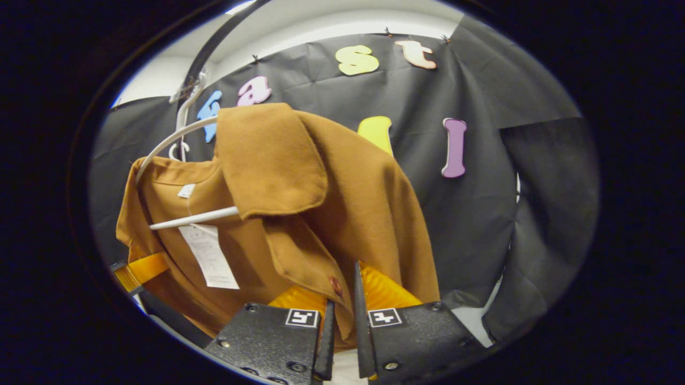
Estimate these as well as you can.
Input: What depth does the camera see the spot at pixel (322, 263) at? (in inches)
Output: Roughly 4.6 inches.
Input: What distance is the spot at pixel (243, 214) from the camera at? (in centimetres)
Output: 9.5 centimetres from the camera.
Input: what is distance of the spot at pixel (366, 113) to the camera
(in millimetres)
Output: Maybe 608 millimetres.
